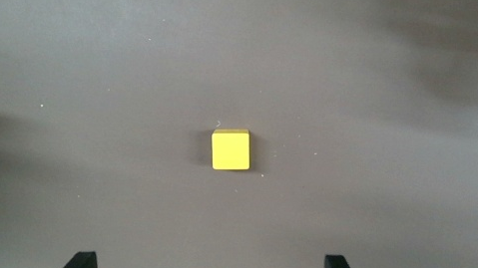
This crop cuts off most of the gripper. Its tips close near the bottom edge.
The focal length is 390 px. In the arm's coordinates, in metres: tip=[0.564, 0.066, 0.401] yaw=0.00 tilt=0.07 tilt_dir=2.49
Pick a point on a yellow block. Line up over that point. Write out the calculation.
Yellow block: pixel (230, 142)
Where the gripper would land: (244, 149)
Error right in the picture ≈ -0.019 m
Error up in the picture ≈ 0.009 m
Picture right, in the arm's axes = (cos(yaw), sin(yaw)) = (cos(0.00), sin(0.00)) = (1.000, 0.000)
Picture up, in the arm's axes = (-sin(yaw), cos(yaw)) = (0.000, 1.000)
Move = error right × picture right + error up × picture up = -0.019 × (1.000, 0.000) + 0.009 × (0.000, 1.000) = (-0.019, 0.009) m
Target = tip + move = (0.564, 0.066) + (-0.019, 0.009) = (0.545, 0.075) m
Length of the move = √((-0.019)² + 0.009²) = 0.021 m
Lined up before the move (within 0.02 m)? 0.021 ≥ 0.02, so no
